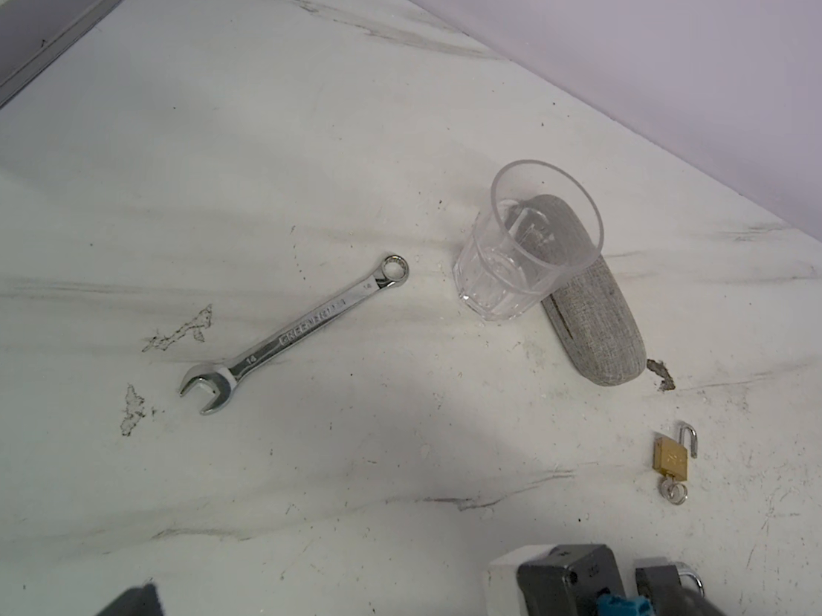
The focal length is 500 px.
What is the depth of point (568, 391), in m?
0.391
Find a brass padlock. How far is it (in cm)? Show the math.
Position in the image: (672, 455)
Endpoints: (664, 496), (683, 422)
Size in pixels = sqrt((683 - 664)^2 + (496 - 422)^2) = 76 px
True size ≈ 5.9 cm
Depth = focal length * true size / size in pixels = 500 * 5.9 / 76 = 38.8 cm
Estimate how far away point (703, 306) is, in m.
0.480
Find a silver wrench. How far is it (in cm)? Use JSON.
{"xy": [221, 377], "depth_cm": 31.0}
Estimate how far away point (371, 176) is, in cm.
41.5
